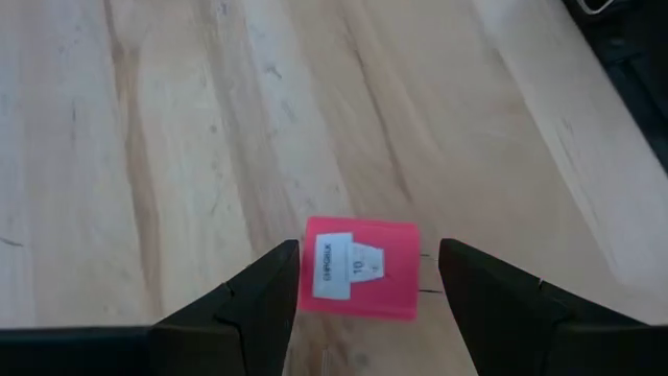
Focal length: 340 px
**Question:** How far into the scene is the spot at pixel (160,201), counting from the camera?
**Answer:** 0.150 m

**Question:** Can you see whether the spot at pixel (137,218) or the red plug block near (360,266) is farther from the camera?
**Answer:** the spot at pixel (137,218)

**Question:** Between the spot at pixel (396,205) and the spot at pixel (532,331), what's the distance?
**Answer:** 0.086 m

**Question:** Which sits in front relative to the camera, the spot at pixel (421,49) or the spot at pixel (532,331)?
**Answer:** the spot at pixel (532,331)

